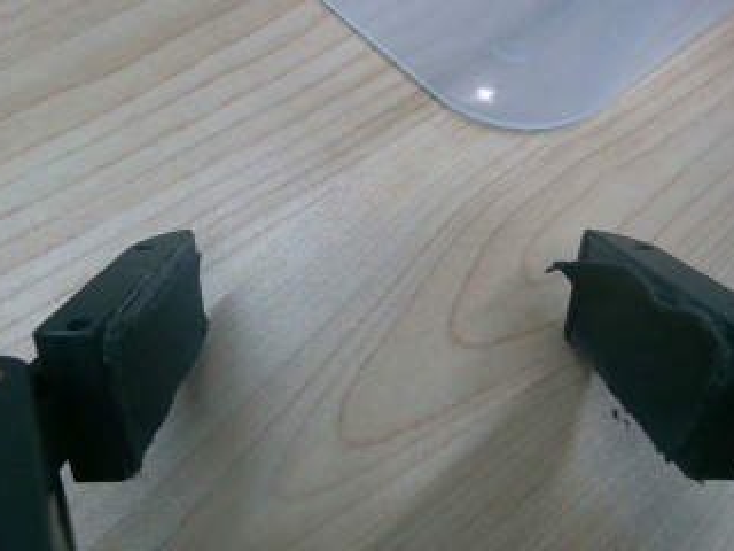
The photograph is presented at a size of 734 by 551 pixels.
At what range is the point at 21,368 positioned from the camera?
0.06 m

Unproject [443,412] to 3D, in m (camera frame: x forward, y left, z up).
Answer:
(0.099, -0.015, -0.027)

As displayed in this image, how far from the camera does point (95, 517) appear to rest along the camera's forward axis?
0.289 ft

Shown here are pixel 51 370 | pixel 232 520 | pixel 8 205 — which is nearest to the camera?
pixel 51 370

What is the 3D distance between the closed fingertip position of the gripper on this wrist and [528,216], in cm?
3.8

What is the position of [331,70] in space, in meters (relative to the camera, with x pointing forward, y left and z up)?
(0.134, 0.010, 0.056)

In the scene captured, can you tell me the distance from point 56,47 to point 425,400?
0.14 meters

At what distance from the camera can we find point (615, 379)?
8.6cm

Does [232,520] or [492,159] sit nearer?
[232,520]

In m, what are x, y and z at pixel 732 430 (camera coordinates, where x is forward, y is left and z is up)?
(0.068, -0.049, -0.021)

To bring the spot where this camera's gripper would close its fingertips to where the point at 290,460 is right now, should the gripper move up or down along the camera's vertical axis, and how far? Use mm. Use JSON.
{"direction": "down", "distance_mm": 29}

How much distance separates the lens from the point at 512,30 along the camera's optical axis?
14.1 cm

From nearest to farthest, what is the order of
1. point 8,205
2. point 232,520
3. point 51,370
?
point 51,370
point 232,520
point 8,205

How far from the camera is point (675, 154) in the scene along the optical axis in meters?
0.13

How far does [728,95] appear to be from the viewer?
13.7 cm

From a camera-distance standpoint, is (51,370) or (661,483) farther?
(661,483)

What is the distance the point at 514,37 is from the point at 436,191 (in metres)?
0.06

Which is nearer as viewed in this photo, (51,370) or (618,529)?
(51,370)

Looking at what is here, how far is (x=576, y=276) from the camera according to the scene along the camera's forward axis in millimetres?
93

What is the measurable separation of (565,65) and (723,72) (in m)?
0.04

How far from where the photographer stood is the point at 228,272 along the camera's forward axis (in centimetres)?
10.9

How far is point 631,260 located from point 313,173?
7.2 cm

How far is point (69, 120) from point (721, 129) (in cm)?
16.9

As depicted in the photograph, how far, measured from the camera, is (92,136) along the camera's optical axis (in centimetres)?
12.2

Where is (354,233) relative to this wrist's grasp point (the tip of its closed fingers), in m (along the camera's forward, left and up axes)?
(0.001, 0.009, 0.016)

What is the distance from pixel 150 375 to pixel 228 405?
0.089 feet

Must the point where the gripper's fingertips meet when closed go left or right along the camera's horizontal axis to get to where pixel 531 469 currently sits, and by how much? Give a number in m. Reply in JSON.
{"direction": "right", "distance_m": 0.025}
